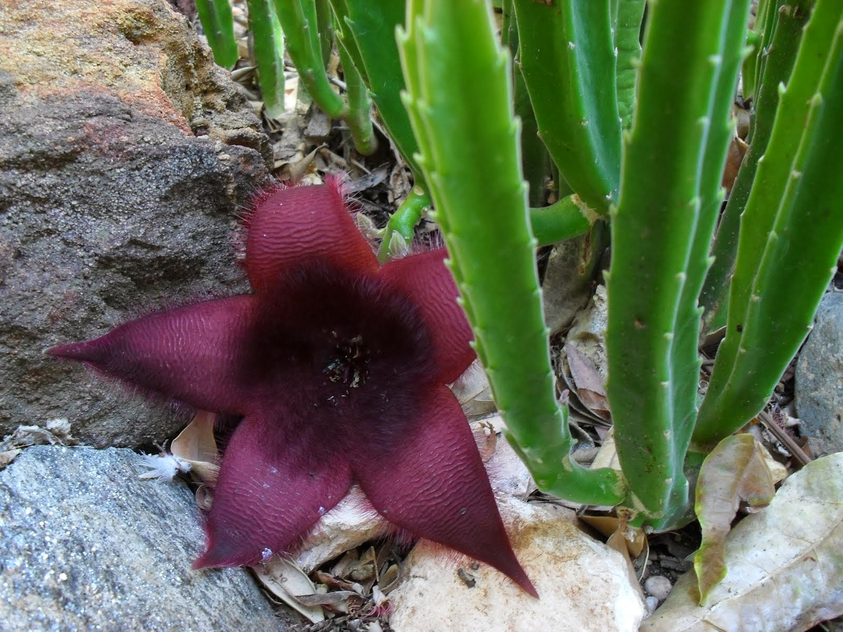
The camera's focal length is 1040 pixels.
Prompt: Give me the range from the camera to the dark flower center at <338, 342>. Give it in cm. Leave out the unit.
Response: 31.5

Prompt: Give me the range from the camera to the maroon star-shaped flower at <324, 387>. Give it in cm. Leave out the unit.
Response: 30.7

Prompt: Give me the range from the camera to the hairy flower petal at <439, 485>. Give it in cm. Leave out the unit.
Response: 27.6

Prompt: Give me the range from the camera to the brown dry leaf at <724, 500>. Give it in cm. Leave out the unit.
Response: 27.4

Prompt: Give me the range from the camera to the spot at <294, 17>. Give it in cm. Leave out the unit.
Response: 35.5

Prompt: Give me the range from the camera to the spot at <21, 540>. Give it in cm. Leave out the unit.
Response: 25.4

